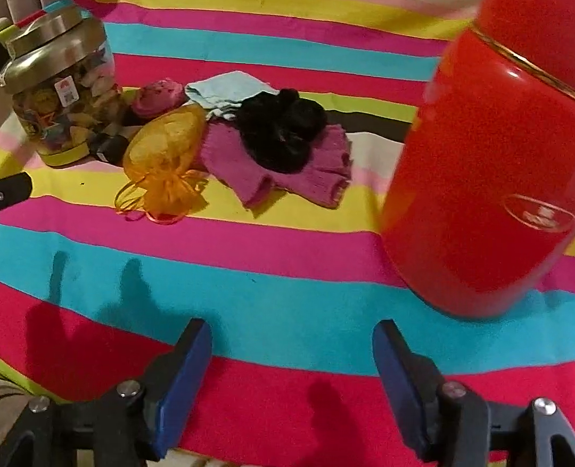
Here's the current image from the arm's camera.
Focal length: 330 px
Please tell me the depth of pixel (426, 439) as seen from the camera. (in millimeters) Somewhere near 62 mm.
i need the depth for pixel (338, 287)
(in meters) I'd say 0.221 m.
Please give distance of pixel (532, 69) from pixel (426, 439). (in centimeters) About 13.8 cm apart.
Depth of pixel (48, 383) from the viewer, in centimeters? 17.5 cm or so.
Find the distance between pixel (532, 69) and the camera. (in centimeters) Around 9.3 cm.
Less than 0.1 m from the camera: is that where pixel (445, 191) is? No.
